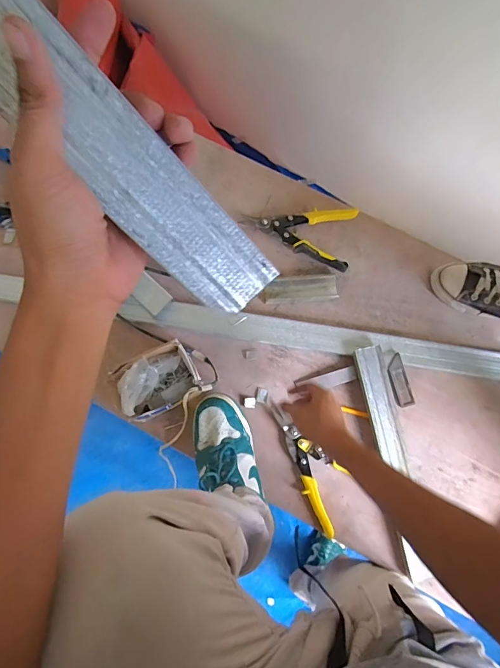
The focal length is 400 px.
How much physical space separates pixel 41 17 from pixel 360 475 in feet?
1.636

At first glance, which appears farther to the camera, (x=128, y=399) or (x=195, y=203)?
(x=128, y=399)

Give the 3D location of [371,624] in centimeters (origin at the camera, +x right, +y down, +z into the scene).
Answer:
(13.3, 31.7, 43.6)

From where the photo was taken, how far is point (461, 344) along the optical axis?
76.9cm

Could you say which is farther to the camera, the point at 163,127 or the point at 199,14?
the point at 199,14

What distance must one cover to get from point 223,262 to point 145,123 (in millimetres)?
84

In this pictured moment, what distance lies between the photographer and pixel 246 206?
0.864m

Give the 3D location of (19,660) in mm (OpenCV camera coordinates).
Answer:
(-115, 162, 203)

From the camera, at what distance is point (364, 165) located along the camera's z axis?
1.462m

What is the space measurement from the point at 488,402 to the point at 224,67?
4.560 feet

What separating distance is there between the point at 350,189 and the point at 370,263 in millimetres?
902

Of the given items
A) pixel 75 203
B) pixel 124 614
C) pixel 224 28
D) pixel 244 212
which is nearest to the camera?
pixel 75 203

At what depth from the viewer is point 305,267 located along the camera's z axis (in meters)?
0.819

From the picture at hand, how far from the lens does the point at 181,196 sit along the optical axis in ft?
0.739

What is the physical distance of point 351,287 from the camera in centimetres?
81.0

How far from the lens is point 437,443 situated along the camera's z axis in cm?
73.7

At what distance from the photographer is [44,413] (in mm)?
214

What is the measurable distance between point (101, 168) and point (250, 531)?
49.4cm

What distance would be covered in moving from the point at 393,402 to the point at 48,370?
2.133 feet

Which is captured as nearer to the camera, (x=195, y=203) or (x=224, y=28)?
(x=195, y=203)

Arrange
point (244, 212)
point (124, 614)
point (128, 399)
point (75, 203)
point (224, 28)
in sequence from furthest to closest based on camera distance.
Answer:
point (224, 28) → point (244, 212) → point (128, 399) → point (124, 614) → point (75, 203)

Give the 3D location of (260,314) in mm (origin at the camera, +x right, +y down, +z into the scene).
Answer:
(21, -38, 789)

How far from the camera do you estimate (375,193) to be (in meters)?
1.577
